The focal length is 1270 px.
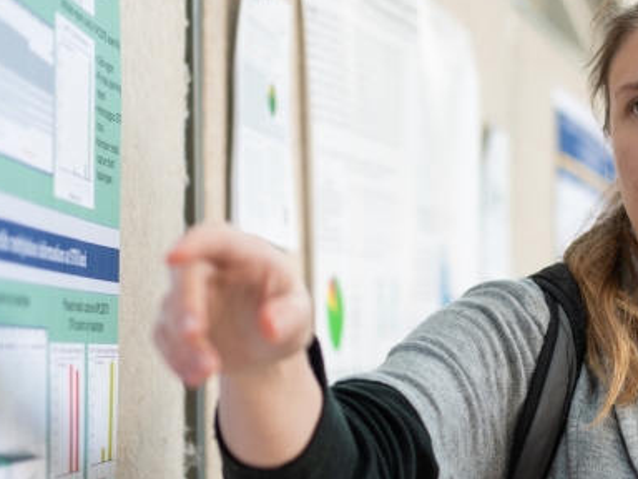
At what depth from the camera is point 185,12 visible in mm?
1516

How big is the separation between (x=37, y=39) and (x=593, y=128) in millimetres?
4265

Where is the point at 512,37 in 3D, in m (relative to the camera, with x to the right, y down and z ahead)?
(0.53, -0.55, 3.42)

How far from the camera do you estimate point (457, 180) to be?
106 inches

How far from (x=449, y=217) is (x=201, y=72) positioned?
1170mm

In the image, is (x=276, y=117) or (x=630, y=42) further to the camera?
(x=276, y=117)

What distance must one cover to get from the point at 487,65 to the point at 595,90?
4.54 feet

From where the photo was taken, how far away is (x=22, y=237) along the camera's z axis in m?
1.02

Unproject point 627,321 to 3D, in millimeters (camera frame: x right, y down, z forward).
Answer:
(334, 89, 1347)

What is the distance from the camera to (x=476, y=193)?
2886mm

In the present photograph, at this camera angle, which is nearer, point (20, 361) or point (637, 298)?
point (20, 361)

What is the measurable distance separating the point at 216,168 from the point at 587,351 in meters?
0.54

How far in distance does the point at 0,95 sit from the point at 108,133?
25 centimetres

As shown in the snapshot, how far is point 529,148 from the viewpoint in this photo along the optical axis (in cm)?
367

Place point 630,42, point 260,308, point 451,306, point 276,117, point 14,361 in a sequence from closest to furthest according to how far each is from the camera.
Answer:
point 260,308 → point 14,361 → point 451,306 → point 630,42 → point 276,117

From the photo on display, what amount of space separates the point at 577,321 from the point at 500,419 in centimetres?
17

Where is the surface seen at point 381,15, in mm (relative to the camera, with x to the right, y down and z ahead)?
(110, -390, 2210)

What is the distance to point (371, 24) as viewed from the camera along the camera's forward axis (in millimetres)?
2161

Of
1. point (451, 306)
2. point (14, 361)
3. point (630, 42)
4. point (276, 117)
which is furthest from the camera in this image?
point (276, 117)

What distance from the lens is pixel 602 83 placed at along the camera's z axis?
1645 mm

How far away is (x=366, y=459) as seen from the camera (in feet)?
3.11

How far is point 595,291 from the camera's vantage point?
1366 millimetres

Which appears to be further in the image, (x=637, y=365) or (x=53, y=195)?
(x=637, y=365)
